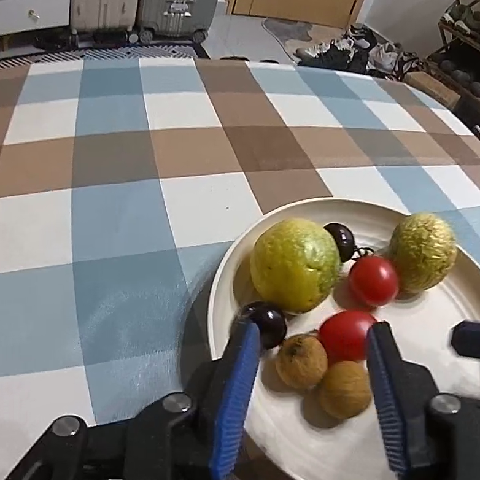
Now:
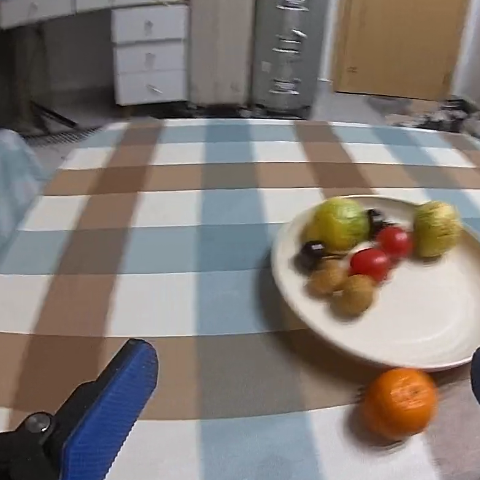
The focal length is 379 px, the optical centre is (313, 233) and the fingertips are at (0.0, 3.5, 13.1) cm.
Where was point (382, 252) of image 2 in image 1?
[367, 309]
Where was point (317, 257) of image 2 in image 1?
[276, 331]
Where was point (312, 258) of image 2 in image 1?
[269, 332]
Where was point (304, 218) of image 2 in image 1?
[244, 250]
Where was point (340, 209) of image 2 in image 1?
[305, 243]
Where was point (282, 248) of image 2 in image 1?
[212, 304]
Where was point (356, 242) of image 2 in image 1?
[327, 295]
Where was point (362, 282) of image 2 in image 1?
[353, 373]
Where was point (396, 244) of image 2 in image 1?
[380, 287]
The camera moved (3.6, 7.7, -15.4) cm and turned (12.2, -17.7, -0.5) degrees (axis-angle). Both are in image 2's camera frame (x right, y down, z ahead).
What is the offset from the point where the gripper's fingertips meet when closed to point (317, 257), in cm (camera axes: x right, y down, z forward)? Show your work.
Same point in image 1: (276, 331)
Lens distortion: small
Without the rotation = (276, 331) rotated by (-12.2, 17.7, 0.5) degrees = (395, 427)
Shift in y = 427 - 257 = 170 px
Pixels from centre = 427 - 233 = 194 px
Depth = (focal length × move down - pixels from centre × move ahead) / shift = (379 × 7.7 - 194 × (-15.4)) / 170 = (2918.3 - (-2987.6)) / 170 = 5905.9 / 170 = 34.7 cm
Right of the camera = (x - centre x) × depth / focal length = (317 - 313) × 34.7 / 379 = 0.4 cm
Down from the camera = (y - centre y) × depth / focal length = (257 - 233) × 34.7 / 379 = 2.2 cm
From the fingertips = (right, down, depth) - fingertips = (0.4, 2.2, 34.7) - (0.0, 3.5, 13.1) = (0.4, -1.3, 21.6) cm
Would closing now pinch that exact spot? no
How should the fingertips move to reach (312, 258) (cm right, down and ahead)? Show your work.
Same point in image 1: (269, 332)
Lens distortion: small
Without the rotation = (269, 332) rotated by (-12.2, 17.7, 0.5) degrees = (388, 427)
Shift in y = 427 - 258 = 169 px
Pixels from centre = 427 - 233 = 194 px
Depth = (focal length × move down - pixels from centre × move ahead) / shift = (379 × 7.7 - 194 × (-15.4)) / 169 = (2918.3 - (-2987.6)) / 169 = 5905.9 / 169 = 34.9 cm
Right of the camera = (x - centre x) × depth / focal length = (312 - 313) × 34.9 / 379 = -0.1 cm
Down from the camera = (y - centre y) × depth / focal length = (258 - 233) × 34.9 / 379 = 2.3 cm
From the fingertips = (right, down, depth) - fingertips = (-0.1, 2.3, 34.9) - (0.0, 3.5, 13.1) = (-0.1, -1.2, 21.8) cm
Would closing now pinch that exact spot? no
